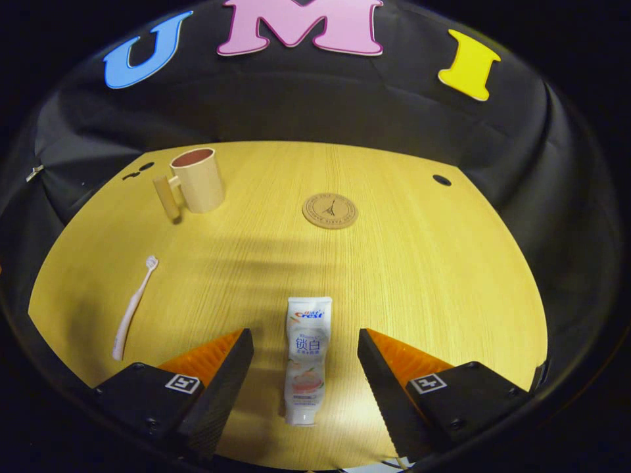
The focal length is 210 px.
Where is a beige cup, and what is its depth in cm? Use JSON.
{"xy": [198, 179], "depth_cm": 30.2}
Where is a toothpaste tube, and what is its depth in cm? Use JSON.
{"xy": [305, 358], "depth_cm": 17.6}
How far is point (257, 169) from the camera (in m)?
0.47
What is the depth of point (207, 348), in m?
0.11
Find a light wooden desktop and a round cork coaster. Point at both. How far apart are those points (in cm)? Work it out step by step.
Light wooden desktop: pixel (409, 276), depth ~ 26.7 cm
Round cork coaster: pixel (330, 211), depth ~ 36.0 cm
Gap across the image ~ 15.4 cm
Depth gap = 36.0 - 26.7 = 9.3 cm
Total distance = sqrt(gap across the image**2 + depth gap**2) = sqrt(15.4**2 + 9.3**2) = 18.0 cm
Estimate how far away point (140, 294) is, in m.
0.22
